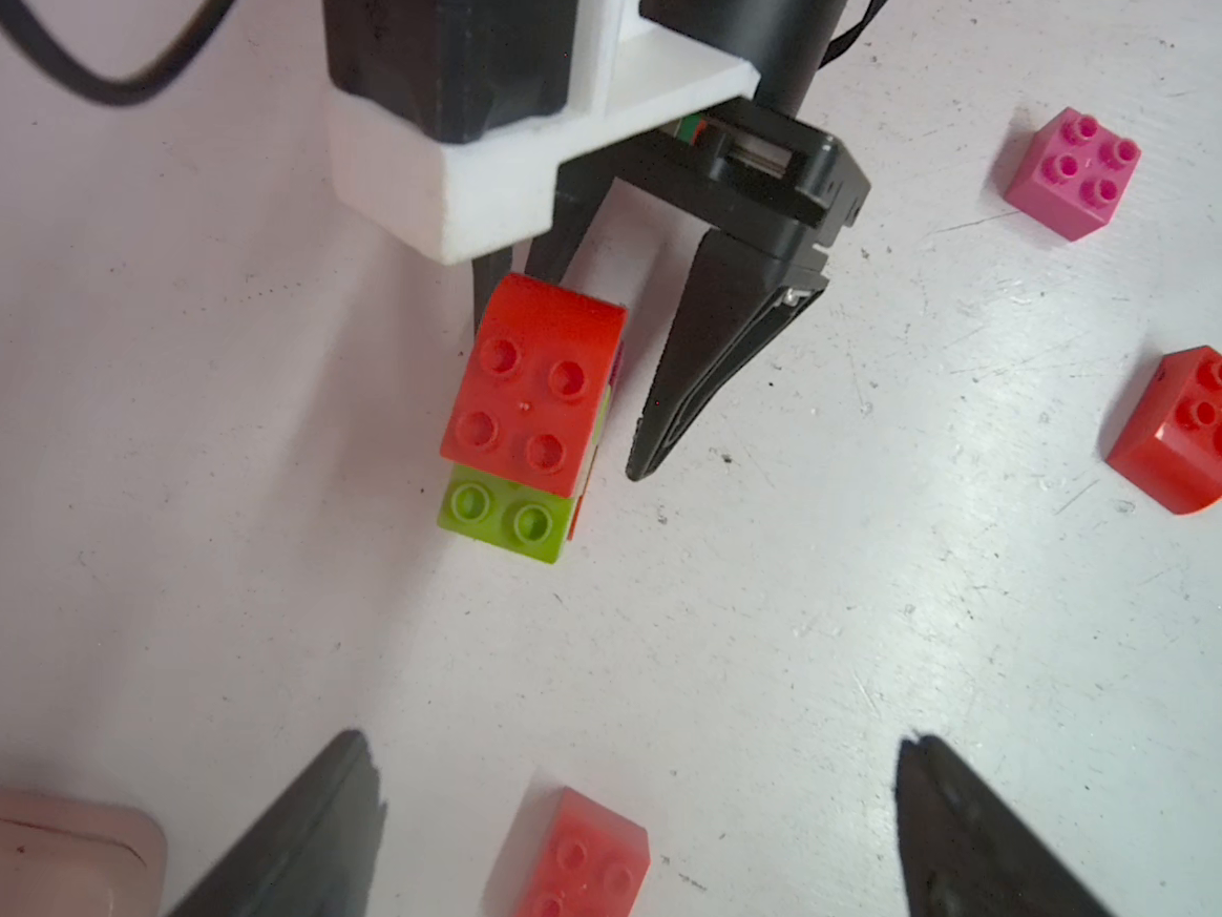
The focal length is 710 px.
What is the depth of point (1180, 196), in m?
0.277
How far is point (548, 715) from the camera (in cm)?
24.2
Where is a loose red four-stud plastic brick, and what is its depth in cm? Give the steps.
Location: (576, 886)
Endpoints: (534, 871), (631, 911)
Apparent size = √((631 − 534)² + (911 − 871)²) = 105 px
Physical size ≈ 3.2 cm
Distance from the camera = focal length × physical size / apparent size = 710 × 3.2 / 105 = 21.6 cm
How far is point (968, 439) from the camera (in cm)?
26.1
